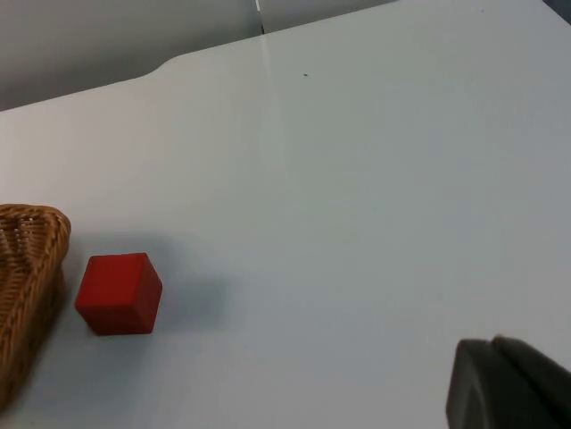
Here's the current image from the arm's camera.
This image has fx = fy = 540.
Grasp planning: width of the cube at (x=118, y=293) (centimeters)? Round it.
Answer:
7cm
